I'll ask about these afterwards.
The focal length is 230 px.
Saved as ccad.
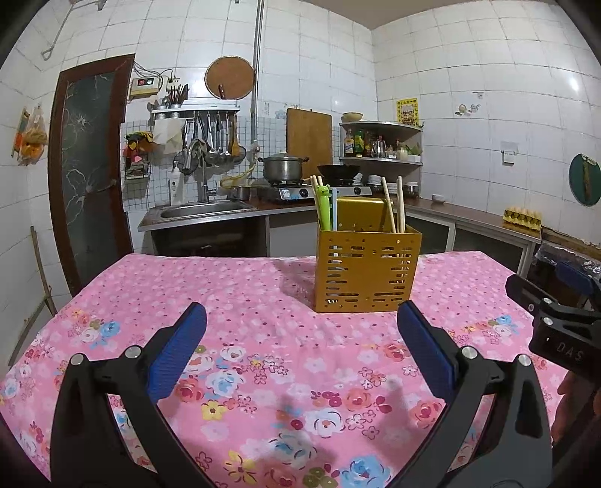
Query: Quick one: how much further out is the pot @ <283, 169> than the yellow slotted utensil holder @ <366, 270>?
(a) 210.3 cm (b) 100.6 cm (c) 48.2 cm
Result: (b)
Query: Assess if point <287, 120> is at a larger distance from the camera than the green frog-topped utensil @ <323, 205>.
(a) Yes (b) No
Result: (a)
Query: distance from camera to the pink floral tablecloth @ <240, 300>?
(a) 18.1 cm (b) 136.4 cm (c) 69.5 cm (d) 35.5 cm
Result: (d)
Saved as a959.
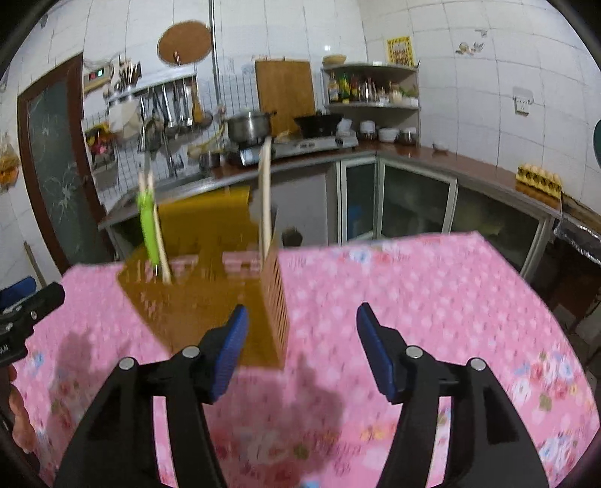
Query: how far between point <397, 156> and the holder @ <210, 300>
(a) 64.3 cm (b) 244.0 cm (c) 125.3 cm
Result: (c)
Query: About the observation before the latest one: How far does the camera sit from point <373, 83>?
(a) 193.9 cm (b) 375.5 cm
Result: (a)
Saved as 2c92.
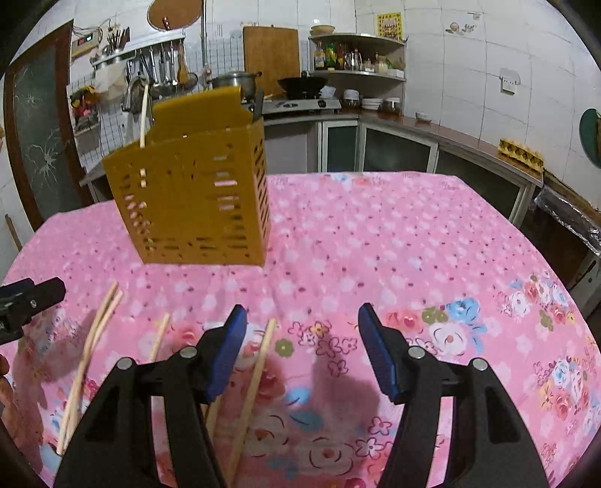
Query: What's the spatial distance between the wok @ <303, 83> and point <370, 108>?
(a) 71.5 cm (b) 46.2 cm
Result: (a)
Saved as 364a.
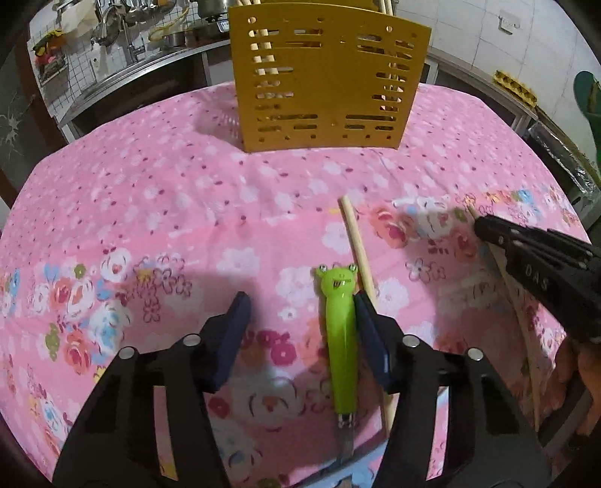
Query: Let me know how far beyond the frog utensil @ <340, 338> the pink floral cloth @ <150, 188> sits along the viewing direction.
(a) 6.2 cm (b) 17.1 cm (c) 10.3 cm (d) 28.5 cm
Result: (a)
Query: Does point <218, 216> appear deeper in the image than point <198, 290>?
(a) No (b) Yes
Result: (b)
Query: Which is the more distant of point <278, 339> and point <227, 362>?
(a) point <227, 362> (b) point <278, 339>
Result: (b)
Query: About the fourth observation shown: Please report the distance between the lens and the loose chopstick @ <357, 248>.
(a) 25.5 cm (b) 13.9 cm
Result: (b)
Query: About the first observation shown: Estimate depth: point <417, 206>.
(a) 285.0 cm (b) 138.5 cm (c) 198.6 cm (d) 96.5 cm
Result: (b)
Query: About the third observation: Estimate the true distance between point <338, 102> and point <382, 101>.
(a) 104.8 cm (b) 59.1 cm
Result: (b)
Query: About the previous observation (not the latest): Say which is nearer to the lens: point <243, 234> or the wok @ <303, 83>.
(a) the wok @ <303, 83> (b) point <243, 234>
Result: (b)
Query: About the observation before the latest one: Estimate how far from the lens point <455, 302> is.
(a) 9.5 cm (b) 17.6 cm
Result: (b)
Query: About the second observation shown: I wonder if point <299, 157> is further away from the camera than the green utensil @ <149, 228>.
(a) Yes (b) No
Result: (a)
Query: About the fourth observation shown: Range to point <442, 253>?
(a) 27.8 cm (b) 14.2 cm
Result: (b)
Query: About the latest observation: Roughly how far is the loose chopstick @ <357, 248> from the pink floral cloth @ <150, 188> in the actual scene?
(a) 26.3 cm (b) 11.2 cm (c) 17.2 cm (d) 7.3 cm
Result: (c)
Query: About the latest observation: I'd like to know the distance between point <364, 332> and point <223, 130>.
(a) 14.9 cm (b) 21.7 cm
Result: (b)
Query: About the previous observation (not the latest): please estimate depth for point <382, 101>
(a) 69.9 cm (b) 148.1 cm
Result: (b)
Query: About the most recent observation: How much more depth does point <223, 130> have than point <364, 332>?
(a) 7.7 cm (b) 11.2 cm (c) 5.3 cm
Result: (b)
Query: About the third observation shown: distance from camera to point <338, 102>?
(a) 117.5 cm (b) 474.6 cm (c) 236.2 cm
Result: (a)
